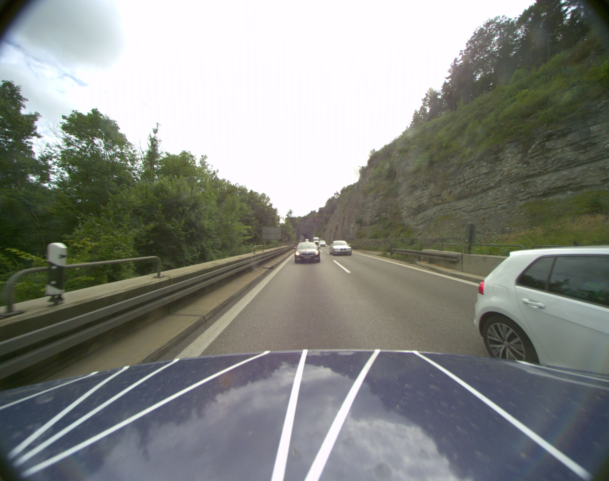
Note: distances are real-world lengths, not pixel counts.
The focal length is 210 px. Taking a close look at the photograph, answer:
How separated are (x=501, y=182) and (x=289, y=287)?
2707 centimetres

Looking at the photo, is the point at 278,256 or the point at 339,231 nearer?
the point at 278,256

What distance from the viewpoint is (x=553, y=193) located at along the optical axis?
1814cm

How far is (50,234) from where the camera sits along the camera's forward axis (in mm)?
15646

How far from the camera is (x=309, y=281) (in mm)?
8804

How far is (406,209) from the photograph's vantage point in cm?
3691

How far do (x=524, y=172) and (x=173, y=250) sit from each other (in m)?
31.5

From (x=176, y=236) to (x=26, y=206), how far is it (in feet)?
25.0

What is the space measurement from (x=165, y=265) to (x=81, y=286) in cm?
357

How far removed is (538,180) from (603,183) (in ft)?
12.7

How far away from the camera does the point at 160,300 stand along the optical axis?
3.61 meters

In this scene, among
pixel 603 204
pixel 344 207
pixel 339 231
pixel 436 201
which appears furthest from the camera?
pixel 344 207

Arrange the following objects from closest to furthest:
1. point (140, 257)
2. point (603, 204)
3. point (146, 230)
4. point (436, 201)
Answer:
1. point (146, 230)
2. point (140, 257)
3. point (603, 204)
4. point (436, 201)

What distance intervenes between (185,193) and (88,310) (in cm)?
1154

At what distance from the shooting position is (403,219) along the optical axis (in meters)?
37.4

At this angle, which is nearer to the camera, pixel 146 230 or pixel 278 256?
pixel 146 230

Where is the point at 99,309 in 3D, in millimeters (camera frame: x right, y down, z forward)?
(-2662, 854, 2763)

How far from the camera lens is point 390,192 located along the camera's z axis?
4221 centimetres

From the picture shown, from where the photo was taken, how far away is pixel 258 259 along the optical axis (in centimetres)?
1079

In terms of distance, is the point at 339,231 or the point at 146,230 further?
the point at 339,231

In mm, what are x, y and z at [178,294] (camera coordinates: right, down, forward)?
(-2465, 1010, 4161)

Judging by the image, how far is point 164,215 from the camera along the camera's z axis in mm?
11686

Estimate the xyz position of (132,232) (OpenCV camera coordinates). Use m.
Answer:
(-8.33, -0.48, 10.28)
